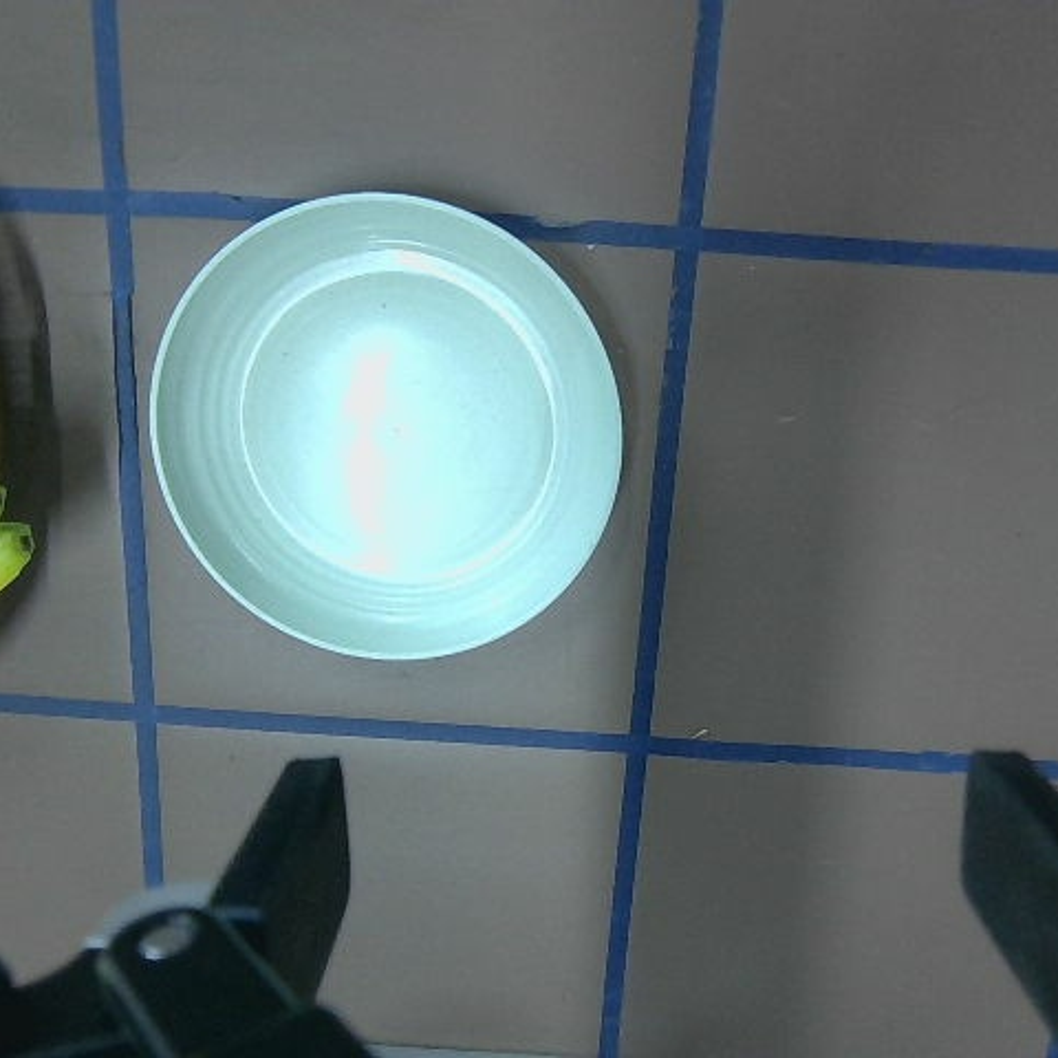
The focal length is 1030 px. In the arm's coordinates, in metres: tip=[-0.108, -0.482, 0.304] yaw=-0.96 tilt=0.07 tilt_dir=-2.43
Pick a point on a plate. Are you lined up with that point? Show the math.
Plate: pixel (389, 408)
Going straight down, the gripper lands at: (616, 436)
Offset right in the picture ≈ -0.097 m
Offset up in the picture ≈ 0.012 m
Picture right, in the arm's axes = (cos(yaw), sin(yaw)) = (cos(-0.96), sin(-0.96)) = (0.574, -0.819)
Picture up, in the arm's axes = (-sin(yaw), cos(yaw)) = (0.819, 0.574)
Move = offset right * picture right + offset up * picture up = -0.097 * (0.574, -0.819) + 0.012 * (0.819, 0.574) = (-0.046, 0.086) m
Goal = tip + move = (-0.108, -0.482) + (-0.046, 0.086) = (-0.154, -0.396) m
Length of the move = sqrt((-0.046)^2 + 0.086^2) = 0.098 m
Lined up (within 0.02 m)? 0.098 >= 0.02, so no
